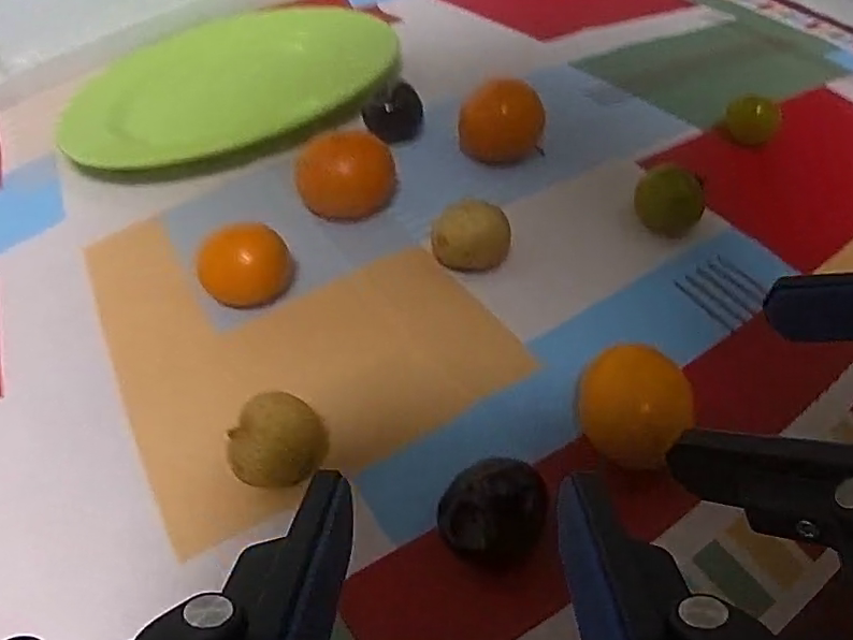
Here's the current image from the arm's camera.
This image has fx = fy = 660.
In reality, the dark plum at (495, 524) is 2.7 centimetres wide.
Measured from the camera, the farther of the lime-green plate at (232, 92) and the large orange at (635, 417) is the lime-green plate.
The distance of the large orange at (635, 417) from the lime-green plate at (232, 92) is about 32.6 centimetres.
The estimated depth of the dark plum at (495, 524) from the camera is 15.2 centimetres.
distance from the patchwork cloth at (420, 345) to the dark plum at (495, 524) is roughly 8.2 centimetres
